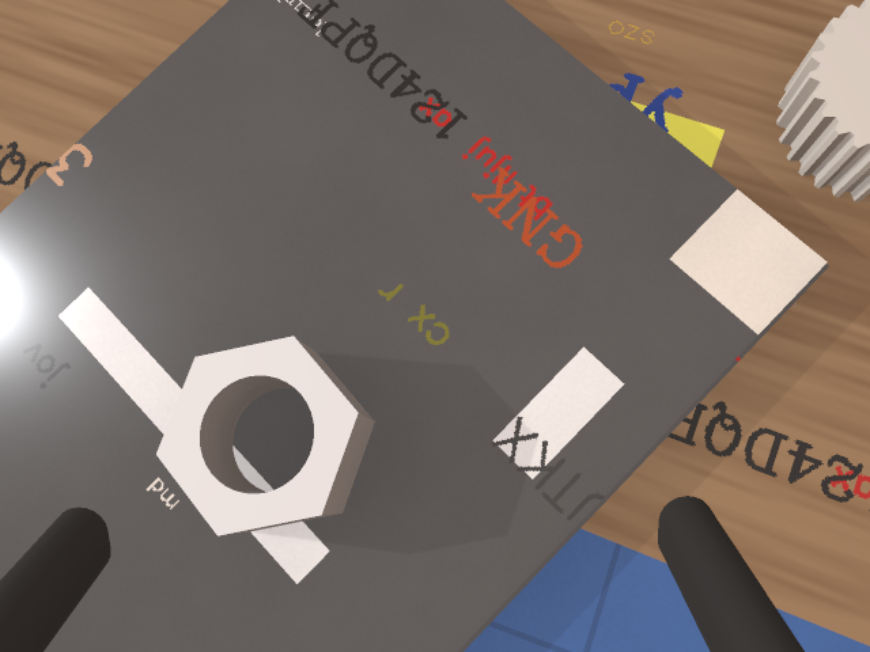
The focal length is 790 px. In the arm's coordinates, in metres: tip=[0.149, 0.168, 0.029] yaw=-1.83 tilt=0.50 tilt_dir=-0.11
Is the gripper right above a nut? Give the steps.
Nut: pixel (216, 420)
Going straight down, the gripper lands at: (429, 520)
Offset right in the image ≈ -0.046 m
Offset up in the image ≈ 0.023 m
Image right, in the arm's axes = (cos(yaw), sin(yaw)) = (cos(-1.83), sin(-1.83)) = (-0.256, -0.967)
Image up, in the arm's axes = (-sin(yaw), cos(yaw)) = (0.967, -0.256)
Move = offset right × image right + offset up × image up = -0.046 × (-0.256, -0.967) + 0.023 × (0.967, -0.256) = (0.034, 0.039) m
Goal = tip + move = (0.149, 0.168) + (0.034, 0.039) = (0.183, 0.207) m
Distance to move = √(0.034² + 0.039²) = 0.052 m
Lined up (within 0.02 m)? 0.052 ≥ 0.02, so no
